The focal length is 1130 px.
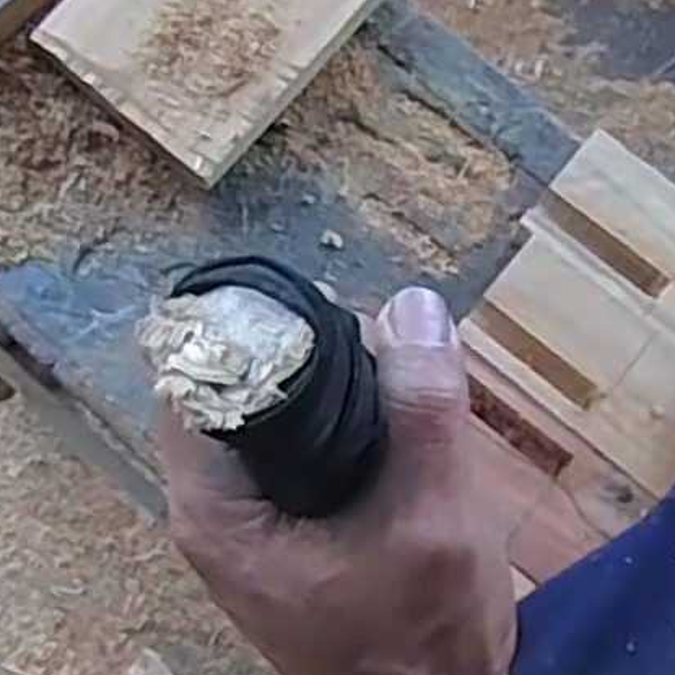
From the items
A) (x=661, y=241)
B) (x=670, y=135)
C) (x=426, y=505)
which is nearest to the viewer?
(x=426, y=505)

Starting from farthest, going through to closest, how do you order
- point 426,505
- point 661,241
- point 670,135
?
1. point 670,135
2. point 661,241
3. point 426,505

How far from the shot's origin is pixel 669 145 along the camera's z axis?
1.070m

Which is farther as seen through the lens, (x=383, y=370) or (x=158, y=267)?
(x=158, y=267)

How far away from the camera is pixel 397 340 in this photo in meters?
0.264

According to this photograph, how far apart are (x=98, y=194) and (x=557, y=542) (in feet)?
0.874

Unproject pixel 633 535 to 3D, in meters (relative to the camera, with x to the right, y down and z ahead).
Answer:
(0.122, 0.081, 0.476)

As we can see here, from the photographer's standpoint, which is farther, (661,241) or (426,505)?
(661,241)

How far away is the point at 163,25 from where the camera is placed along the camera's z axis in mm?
529

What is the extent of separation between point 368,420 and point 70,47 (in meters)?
0.341

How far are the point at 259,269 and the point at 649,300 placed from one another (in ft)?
1.003

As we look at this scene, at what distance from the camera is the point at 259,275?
0.244m

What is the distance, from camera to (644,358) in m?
0.500

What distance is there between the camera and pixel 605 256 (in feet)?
1.758

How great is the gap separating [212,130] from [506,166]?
145 mm

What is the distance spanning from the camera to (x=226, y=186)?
0.545 m

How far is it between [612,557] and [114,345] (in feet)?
0.786

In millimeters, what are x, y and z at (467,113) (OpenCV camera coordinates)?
(65, -112, 557)

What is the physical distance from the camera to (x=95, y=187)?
544 mm

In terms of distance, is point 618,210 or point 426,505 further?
point 618,210

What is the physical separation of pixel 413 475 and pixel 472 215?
0.309 metres

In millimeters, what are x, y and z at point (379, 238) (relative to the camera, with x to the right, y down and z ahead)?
(20, -48, 544)

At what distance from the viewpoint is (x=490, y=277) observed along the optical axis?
0.539 m
